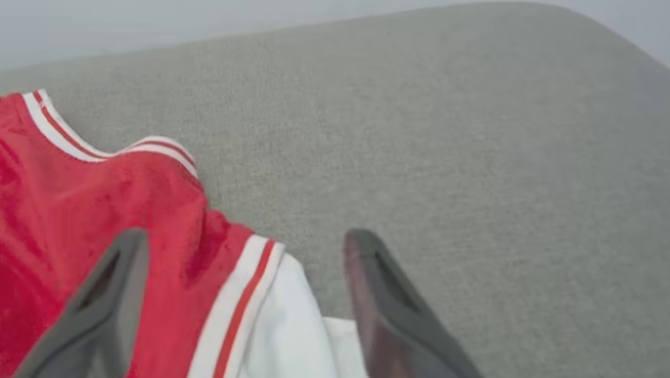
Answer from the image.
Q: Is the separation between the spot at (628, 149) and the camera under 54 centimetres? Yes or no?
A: Yes.
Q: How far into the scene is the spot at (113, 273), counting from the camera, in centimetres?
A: 8.7 centimetres.
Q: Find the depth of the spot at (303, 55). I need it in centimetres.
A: 38.8 centimetres.
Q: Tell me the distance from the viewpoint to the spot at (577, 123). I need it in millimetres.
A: 318 millimetres.
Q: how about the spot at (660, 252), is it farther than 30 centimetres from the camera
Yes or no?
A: No.
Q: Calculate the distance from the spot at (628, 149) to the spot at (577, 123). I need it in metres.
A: 0.030 metres.
